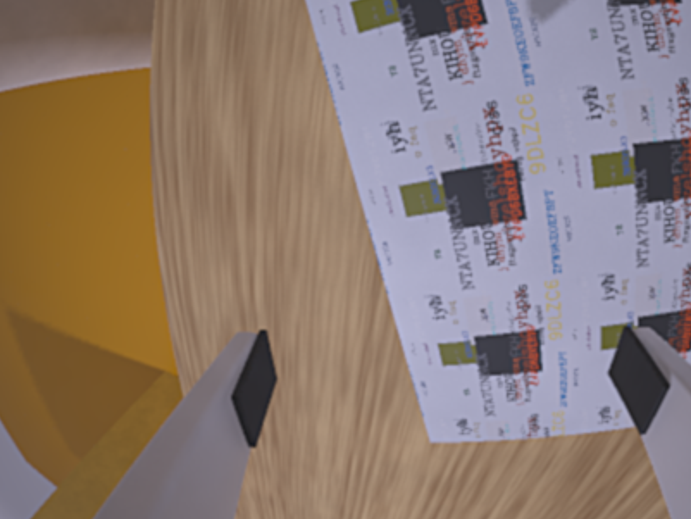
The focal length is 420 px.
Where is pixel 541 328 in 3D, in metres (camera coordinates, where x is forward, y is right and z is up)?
(0.141, 0.071, -0.025)

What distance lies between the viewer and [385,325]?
16.3 centimetres

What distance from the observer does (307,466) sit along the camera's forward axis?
0.735ft

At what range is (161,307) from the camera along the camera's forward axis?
4.724ft

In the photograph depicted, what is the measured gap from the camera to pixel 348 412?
192mm

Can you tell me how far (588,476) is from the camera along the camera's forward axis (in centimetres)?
16.3

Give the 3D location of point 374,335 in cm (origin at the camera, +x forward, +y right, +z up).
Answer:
(16.7, 1.2, -3.0)

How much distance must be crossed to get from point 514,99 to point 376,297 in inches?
3.41

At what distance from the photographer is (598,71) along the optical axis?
3.96 inches

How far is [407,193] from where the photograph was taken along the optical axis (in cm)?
13.8

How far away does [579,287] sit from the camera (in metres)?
0.130

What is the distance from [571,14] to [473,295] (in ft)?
0.329

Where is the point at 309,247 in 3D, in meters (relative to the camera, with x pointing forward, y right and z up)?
(0.160, -0.014, 0.005)

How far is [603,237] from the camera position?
12.0cm

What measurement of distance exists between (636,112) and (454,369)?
117 mm
